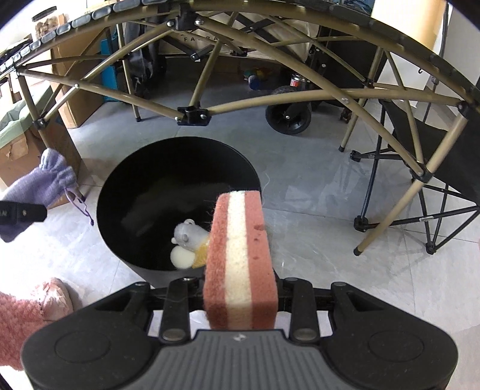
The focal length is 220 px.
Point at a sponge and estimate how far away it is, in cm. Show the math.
Pixel: (240, 255)
Edge pixels: (206, 262), (271, 259)
Apparent size = √((271 − 206)² + (262 − 259)²) = 65 px
True size ≈ 2.9 cm
Distance from the camera = focal length × true size ÷ apparent size = 220 × 2.9 ÷ 65 = 9.8 cm
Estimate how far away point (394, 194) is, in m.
0.669
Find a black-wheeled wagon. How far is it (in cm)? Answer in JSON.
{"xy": [288, 117], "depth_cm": 70.9}
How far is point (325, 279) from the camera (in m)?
0.494
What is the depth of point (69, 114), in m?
0.712
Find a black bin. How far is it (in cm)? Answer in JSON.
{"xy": [180, 207], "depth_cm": 45.0}
